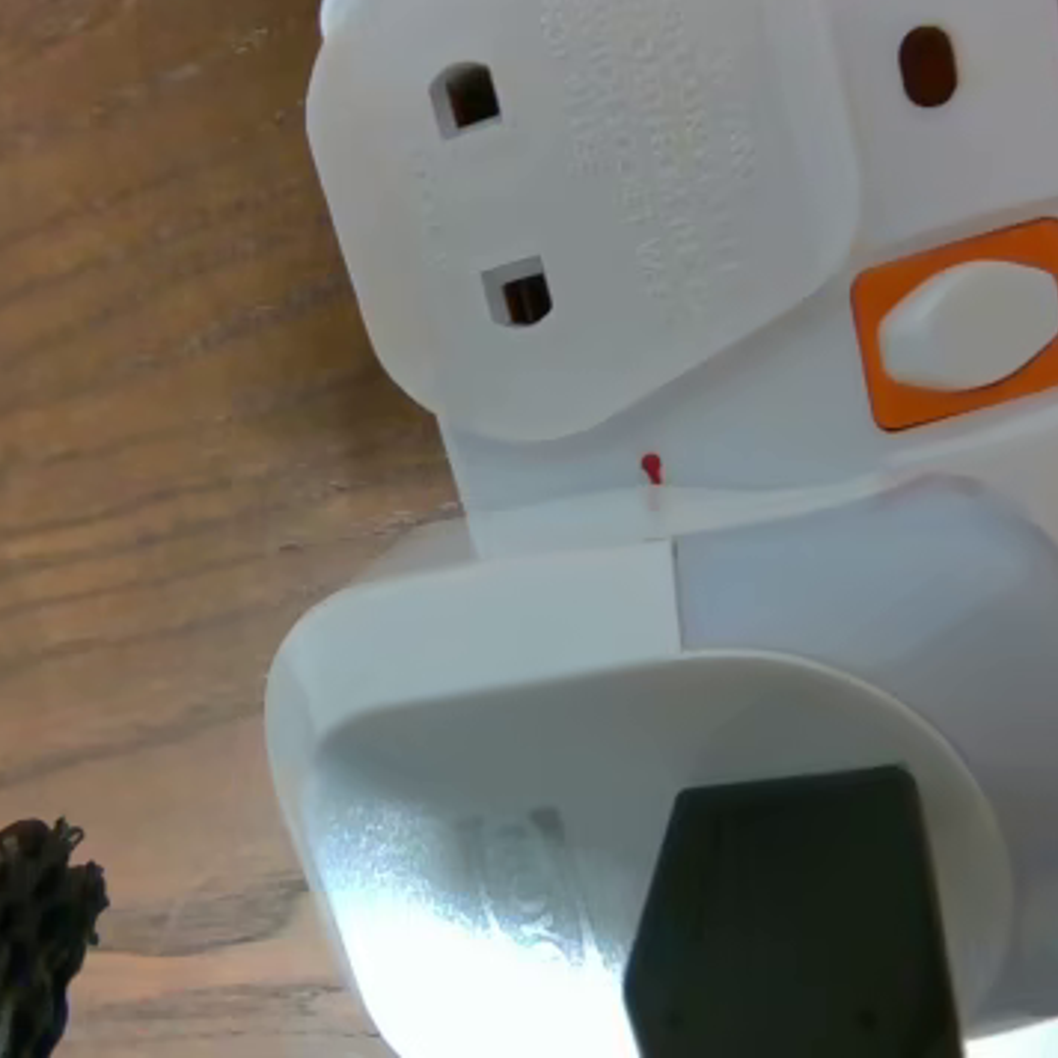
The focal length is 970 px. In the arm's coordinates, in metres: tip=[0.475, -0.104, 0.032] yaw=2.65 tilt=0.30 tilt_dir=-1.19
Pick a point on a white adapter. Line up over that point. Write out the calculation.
White adapter: at (711, 215)
Going straight down, the gripper lands at: (505, 872)
Gap right in the picture ≈ 0.016 m
Gap up in the picture ≈ 0.062 m
Picture right, in the arm's axes = (cos(yaw), sin(yaw)) = (cos(2.65), sin(2.65)) = (-0.882, 0.472)
Picture up, in the arm's axes = (-sin(yaw), cos(yaw)) = (-0.472, -0.882)
Move = gap right × picture right + gap up × picture up = 0.016 × (-0.882, 0.472) + 0.062 × (-0.472, -0.882) = (-0.043, -0.047) m
Target = tip + move = (0.475, -0.104) + (-0.043, -0.047) = (0.432, -0.151) m
Length of the move = √((-0.043)² + (-0.047)²) = 0.064 m
Lined up to begin with (within 0.02 m)? 0.064 ≥ 0.02, so no
